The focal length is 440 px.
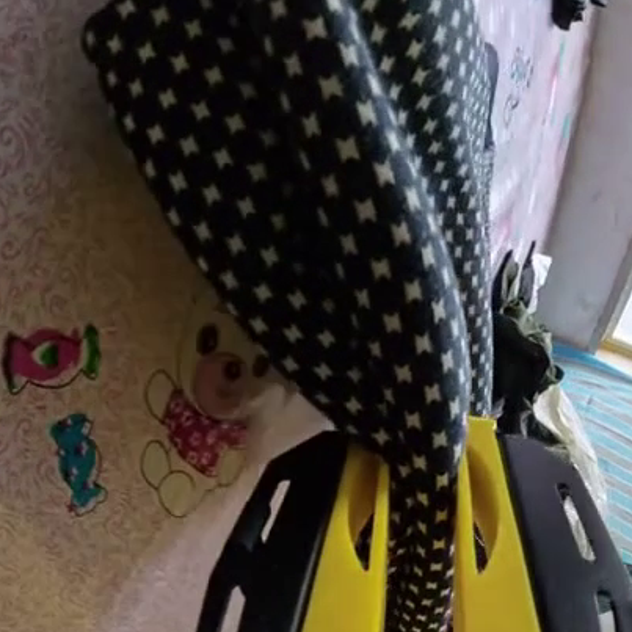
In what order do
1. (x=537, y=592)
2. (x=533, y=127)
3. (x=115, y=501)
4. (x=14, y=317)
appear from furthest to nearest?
(x=533, y=127) → (x=115, y=501) → (x=14, y=317) → (x=537, y=592)

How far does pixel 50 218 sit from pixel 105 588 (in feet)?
0.59

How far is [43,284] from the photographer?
0.15m

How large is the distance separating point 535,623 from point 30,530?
19.5 cm

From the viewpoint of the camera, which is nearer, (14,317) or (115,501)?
(14,317)

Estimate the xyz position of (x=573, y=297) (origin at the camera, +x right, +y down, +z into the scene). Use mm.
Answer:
(1485, -174, 2320)

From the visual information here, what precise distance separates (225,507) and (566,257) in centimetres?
247.3

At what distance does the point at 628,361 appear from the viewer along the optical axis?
2422 mm

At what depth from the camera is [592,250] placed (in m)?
2.12

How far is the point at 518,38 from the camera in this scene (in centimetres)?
62.3

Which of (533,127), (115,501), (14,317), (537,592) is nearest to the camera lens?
(537,592)

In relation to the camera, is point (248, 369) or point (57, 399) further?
point (248, 369)

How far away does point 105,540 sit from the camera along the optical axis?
0.20 metres

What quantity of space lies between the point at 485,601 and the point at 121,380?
0.583ft

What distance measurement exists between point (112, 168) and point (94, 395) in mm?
92

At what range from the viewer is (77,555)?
0.18 metres

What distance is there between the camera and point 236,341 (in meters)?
0.25

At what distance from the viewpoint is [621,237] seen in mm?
1988

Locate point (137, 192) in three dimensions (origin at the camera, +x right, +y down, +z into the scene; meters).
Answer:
(-0.073, -0.052, 0.175)

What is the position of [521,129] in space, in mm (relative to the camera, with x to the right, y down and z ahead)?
(394, -403, 817)

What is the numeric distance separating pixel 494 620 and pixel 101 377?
177mm

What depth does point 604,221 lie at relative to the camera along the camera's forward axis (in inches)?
79.06
